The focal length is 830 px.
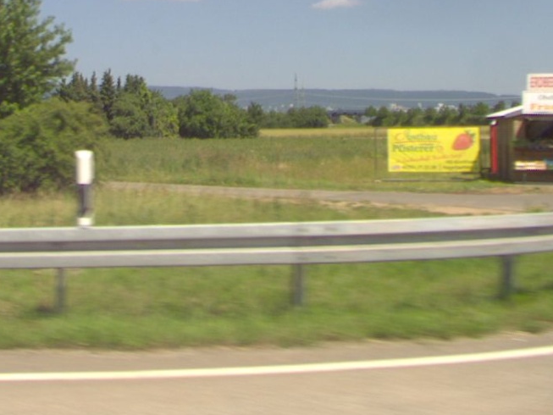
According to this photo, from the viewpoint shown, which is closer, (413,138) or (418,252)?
(418,252)

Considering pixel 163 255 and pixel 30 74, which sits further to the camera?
pixel 30 74

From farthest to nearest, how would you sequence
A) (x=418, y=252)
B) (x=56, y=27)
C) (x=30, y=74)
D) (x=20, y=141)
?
1. (x=56, y=27)
2. (x=30, y=74)
3. (x=20, y=141)
4. (x=418, y=252)

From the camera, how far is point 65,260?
20.4 feet

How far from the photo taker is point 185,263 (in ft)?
21.0

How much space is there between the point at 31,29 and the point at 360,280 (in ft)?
45.7

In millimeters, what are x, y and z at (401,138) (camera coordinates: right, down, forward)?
(4287, -2423, 31297)

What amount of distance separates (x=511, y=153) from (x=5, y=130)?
18.0 metres

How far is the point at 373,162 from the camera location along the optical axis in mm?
38912

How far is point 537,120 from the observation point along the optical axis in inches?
1142

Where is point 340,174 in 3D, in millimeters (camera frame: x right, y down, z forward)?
(2203, -1236, 32319)

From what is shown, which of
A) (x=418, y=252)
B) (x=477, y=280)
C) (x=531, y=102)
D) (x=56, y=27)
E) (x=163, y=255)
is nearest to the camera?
(x=163, y=255)

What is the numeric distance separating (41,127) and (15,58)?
8.94 ft

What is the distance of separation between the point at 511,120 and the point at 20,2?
17.5 meters

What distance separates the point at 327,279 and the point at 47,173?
12.1 meters

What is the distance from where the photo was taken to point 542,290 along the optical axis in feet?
27.3

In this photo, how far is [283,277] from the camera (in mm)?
8860

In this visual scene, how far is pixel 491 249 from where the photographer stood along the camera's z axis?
23.6 ft

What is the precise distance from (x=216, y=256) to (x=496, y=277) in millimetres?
3927

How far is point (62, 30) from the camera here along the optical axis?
21.8m

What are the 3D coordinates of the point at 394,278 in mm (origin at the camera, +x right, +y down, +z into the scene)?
(1159, 692, 9299)

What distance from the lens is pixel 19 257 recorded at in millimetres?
6169

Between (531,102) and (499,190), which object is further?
(531,102)
